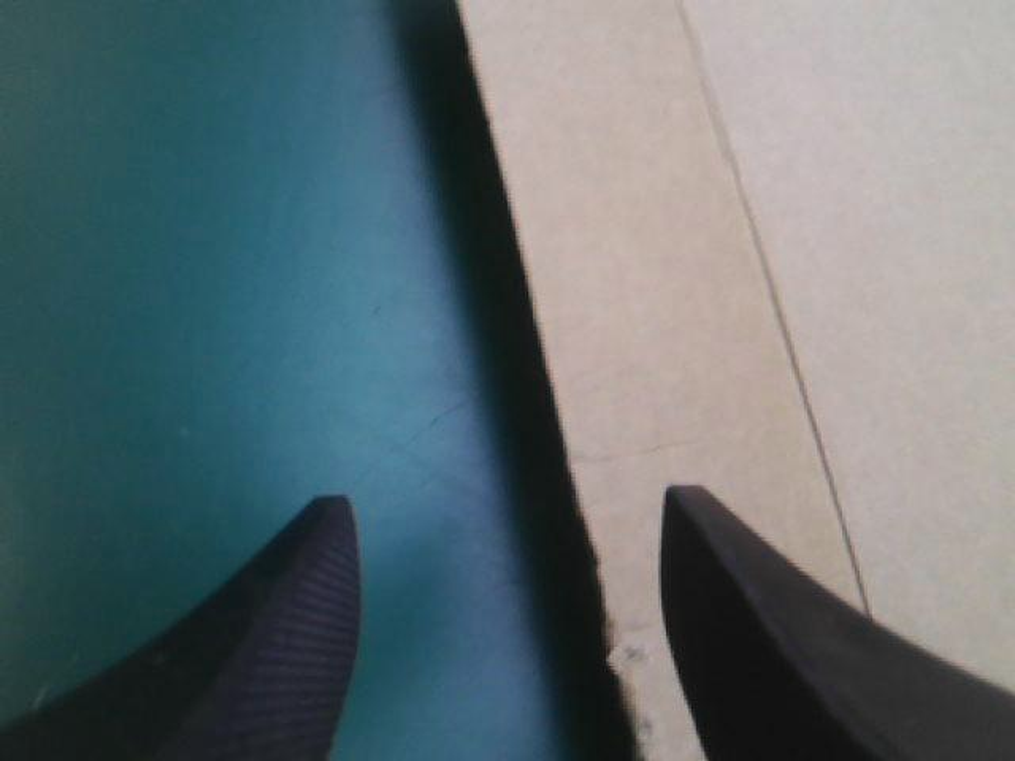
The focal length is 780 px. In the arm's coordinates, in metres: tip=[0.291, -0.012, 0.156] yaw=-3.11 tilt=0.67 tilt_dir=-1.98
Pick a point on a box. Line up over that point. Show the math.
Box: at (825, 238)
Spot straight below the gripper: (403, 541)
Error right in the image ≈ 0.138 m
Error up in the image ≈ 0.092 m
Image right, in the arm's axes = (cos(yaw), sin(yaw)) = (cos(-3.11), sin(-3.11)) = (-1.000, -0.032)
Image up, in the arm's axes = (-sin(yaw), cos(yaw)) = (0.032, -1.000)
Move = error right × image right + error up × image up = 0.138 × (-1.000, -0.032) + 0.092 × (0.032, -1.000) = (-0.135, -0.096) m
Goal = tip + move = (0.291, -0.012) + (-0.135, -0.096) = (0.156, -0.108) m
Length of the move = √((-0.135)² + (-0.096)²) = 0.166 m
Lined up before moving (within 0.02 m)? 0.166 ≥ 0.02, so no
